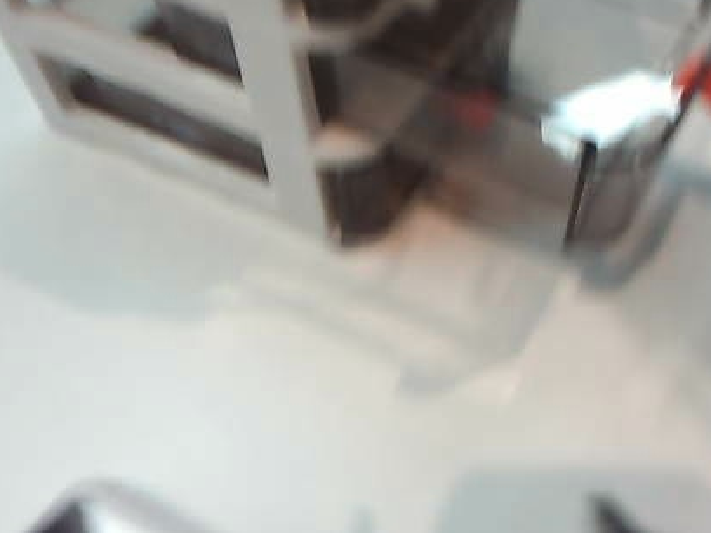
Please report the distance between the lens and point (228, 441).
~24.6 centimeters
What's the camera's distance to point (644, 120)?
~20.9 centimeters
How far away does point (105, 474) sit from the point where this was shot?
~24.5 centimeters
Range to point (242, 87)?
~24.6 centimeters
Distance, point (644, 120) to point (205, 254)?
~15.9 centimeters
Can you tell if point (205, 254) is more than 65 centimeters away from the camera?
no
